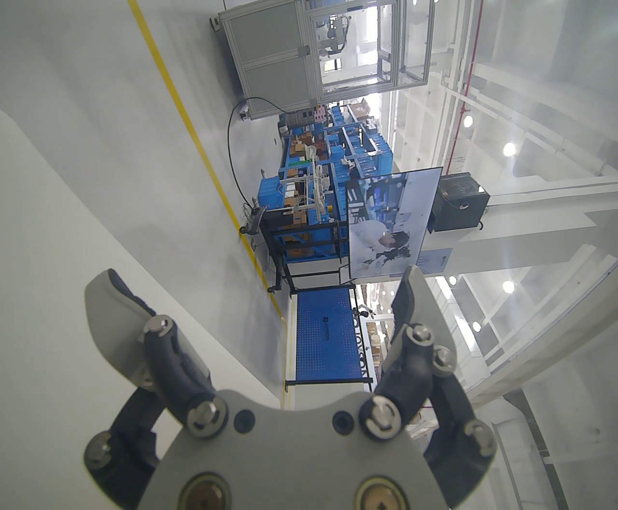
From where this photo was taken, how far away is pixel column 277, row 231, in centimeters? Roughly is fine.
Depth: 264 cm.
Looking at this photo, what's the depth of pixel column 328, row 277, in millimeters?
3735 mm or so.
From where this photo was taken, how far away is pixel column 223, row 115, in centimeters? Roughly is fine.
Maybe 212 cm.
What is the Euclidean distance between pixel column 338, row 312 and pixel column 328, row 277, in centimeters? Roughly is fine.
It's about 57 cm.
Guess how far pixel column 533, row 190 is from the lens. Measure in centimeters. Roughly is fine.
That's 320 cm.
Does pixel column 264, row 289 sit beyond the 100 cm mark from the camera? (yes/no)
yes
